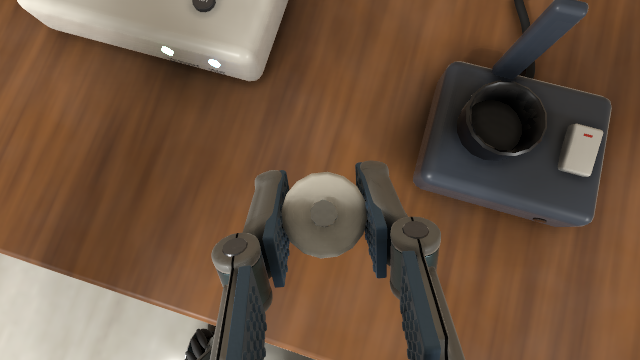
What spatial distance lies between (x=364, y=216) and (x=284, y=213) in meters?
0.029

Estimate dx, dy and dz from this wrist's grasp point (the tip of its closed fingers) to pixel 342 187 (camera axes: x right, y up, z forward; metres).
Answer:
(0.006, 0.009, -0.015)

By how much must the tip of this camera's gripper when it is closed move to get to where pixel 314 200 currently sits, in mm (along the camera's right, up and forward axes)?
(-4, 4, -15)

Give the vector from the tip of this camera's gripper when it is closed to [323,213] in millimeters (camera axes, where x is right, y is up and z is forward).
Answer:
(-1, 0, -18)

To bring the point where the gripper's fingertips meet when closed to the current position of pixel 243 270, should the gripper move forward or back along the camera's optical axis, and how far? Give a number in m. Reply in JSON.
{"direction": "back", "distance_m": 0.041}

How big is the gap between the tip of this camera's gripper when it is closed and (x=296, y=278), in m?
0.117

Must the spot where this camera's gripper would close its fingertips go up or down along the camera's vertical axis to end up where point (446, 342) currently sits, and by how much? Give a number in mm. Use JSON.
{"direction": "down", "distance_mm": 24}

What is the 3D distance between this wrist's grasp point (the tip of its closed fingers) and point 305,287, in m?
0.118

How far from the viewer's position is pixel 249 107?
25.9 cm

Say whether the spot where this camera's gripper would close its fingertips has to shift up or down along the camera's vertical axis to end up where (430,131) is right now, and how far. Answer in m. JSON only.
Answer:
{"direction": "up", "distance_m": 0.044}

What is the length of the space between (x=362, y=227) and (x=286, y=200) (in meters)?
0.029

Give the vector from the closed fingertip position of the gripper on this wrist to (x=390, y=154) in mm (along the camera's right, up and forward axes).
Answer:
(51, 31, 112)

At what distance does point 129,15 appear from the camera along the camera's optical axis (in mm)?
232

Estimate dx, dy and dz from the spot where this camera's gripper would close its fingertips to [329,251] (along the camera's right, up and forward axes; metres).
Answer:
(0.002, -0.014, -0.018)

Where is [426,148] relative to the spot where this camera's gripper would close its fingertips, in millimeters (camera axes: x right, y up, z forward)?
(69, 33, 83)

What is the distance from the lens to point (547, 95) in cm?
21.5

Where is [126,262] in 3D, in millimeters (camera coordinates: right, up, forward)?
(-142, -61, 242)

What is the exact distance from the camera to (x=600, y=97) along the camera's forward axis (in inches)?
8.46

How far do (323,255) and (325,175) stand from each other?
1.14 inches

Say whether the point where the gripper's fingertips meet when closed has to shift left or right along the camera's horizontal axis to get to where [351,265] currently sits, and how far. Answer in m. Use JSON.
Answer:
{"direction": "right", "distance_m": 0.021}
